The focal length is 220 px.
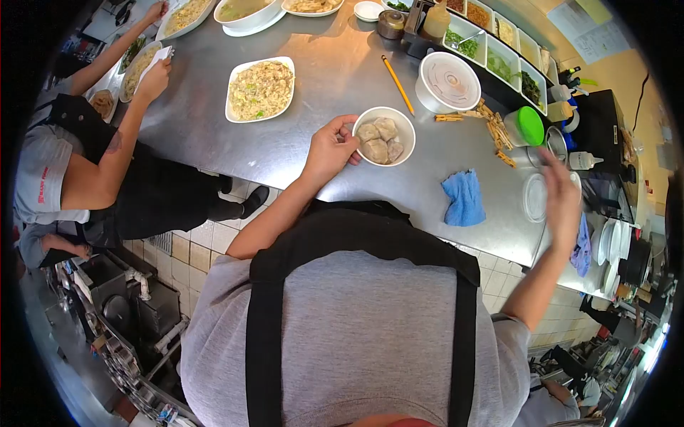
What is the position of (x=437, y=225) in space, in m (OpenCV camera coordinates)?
(0.196, 0.001, 0.456)

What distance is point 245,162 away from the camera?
41.6 centimetres

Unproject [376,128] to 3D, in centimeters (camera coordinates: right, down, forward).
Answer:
(5.0, -17.7, 37.0)

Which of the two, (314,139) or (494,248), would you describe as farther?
(494,248)

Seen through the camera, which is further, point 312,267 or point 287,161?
point 287,161

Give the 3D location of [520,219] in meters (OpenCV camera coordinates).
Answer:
(0.474, -0.015, 0.469)

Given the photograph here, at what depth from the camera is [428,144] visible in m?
0.42

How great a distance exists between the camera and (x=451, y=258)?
0.22 meters

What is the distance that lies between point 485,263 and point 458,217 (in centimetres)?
125.7

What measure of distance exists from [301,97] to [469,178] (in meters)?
0.41

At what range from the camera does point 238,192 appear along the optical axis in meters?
1.25

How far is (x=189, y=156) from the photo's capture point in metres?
0.41

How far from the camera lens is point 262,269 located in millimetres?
200

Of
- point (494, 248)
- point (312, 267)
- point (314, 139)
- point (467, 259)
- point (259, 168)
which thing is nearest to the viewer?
point (312, 267)

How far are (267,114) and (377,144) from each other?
221 mm

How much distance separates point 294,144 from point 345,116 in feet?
0.45

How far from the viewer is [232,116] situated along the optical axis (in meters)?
0.36

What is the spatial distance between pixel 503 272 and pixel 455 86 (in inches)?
63.98

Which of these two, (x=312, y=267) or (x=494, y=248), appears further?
(x=494, y=248)

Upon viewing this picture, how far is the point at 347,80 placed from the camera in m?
0.39

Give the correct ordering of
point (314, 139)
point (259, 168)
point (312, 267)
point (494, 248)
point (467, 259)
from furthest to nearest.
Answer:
1. point (494, 248)
2. point (259, 168)
3. point (314, 139)
4. point (467, 259)
5. point (312, 267)

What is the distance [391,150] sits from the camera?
387 mm

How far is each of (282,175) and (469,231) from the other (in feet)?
1.45
